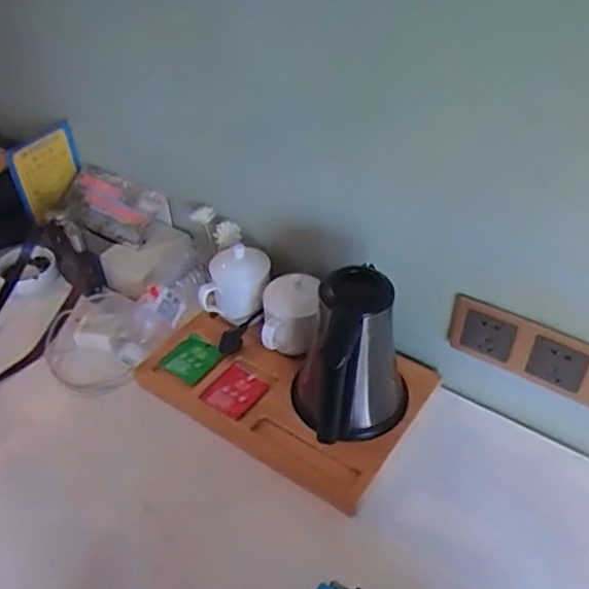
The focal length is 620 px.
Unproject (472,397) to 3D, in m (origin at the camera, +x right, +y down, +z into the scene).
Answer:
(0.246, 0.144, 0.859)

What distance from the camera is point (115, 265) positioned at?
98.8 centimetres

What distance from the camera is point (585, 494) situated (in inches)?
29.74

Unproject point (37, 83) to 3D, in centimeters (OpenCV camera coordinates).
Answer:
(-38.9, -31.9, 93.9)

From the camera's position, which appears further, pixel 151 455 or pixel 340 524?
pixel 151 455

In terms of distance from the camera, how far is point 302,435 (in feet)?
2.567

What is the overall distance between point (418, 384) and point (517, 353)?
15.4cm

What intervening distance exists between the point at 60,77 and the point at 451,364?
686mm

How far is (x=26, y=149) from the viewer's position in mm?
942

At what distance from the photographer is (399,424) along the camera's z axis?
802 mm

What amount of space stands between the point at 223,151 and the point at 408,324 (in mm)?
472

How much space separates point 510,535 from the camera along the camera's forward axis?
2.335 feet

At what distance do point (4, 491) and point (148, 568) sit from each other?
0.221 metres

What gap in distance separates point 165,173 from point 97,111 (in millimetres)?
252

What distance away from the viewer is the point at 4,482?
0.796 m

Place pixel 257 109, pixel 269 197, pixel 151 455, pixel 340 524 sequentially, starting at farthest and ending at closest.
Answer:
pixel 269 197 → pixel 257 109 → pixel 151 455 → pixel 340 524

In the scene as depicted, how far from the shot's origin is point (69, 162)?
1017 millimetres

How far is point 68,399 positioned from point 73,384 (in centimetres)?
2.3

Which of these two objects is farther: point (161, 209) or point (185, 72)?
point (161, 209)

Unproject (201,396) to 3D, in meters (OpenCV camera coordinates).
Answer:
(-0.126, 0.139, 0.837)

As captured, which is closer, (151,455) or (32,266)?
(151,455)

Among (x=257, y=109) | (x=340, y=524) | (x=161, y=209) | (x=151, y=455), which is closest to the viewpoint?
(x=340, y=524)

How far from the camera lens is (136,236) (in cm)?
99.4
